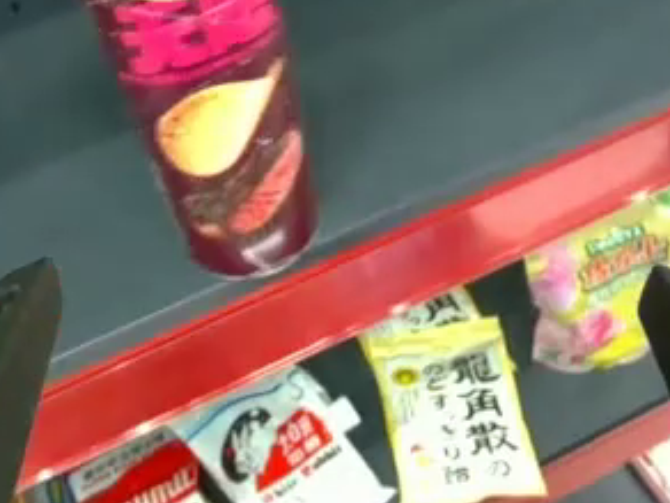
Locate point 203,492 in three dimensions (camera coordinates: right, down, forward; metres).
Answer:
(-0.126, 0.231, 0.697)

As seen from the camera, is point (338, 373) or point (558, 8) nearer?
point (558, 8)

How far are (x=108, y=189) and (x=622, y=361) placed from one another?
0.56m

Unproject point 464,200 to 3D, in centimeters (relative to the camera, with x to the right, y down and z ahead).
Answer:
(5.9, -2.2, 35.3)

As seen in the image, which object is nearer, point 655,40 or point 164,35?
point 164,35

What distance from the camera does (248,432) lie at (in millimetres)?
690

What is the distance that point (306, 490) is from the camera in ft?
2.19

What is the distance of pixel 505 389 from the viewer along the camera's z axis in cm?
72.0

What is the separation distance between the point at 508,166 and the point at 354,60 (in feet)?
0.39

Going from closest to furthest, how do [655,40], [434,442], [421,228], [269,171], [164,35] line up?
[164,35], [269,171], [421,228], [655,40], [434,442]

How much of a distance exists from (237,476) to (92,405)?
38.1 cm

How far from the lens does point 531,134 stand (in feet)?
1.21

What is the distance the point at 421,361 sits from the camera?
75.0cm

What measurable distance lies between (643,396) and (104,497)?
0.52 m

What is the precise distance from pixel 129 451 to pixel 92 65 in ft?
1.33

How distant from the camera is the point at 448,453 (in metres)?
0.68

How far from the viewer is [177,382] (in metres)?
0.33

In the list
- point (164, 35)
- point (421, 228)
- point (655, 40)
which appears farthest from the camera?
point (655, 40)

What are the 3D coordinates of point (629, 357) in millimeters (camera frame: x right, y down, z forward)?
(290, 106, 752)

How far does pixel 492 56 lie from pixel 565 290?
322 mm

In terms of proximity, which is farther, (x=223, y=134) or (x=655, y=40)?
(x=655, y=40)

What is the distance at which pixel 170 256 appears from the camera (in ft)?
1.15

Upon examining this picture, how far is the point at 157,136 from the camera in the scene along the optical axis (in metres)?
0.28
